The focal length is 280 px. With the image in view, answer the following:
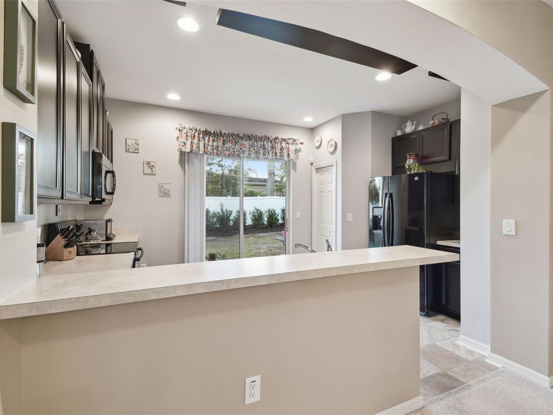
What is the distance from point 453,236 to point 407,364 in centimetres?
244

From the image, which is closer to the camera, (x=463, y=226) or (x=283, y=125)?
(x=463, y=226)

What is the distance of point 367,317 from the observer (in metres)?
1.59

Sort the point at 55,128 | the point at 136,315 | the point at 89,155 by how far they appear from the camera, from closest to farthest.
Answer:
1. the point at 136,315
2. the point at 55,128
3. the point at 89,155

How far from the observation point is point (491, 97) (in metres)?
2.25

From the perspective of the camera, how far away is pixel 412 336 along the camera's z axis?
5.73 ft

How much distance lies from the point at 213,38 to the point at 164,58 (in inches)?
24.6

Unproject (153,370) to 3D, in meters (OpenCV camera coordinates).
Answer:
(-0.47, 0.62, 1.08)

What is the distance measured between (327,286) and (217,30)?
2.10 m

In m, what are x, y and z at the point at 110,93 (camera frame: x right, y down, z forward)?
(-2.10, -1.44, 3.56)

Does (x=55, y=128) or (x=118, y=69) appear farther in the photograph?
(x=118, y=69)

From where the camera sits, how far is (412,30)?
1.51m

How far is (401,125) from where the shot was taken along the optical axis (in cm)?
449

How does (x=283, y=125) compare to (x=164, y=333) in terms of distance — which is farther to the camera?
(x=283, y=125)

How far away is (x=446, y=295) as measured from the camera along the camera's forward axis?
11.0 ft

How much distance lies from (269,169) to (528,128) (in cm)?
343

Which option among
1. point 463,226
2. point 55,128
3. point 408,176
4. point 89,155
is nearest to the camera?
point 55,128

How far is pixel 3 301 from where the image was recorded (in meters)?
0.80

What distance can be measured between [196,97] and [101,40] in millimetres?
1380

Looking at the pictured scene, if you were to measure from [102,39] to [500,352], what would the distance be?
163 inches

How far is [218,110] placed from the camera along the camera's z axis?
4177 mm

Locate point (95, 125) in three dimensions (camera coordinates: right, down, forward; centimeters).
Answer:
(-148, -67, 229)

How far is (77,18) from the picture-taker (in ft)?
6.80
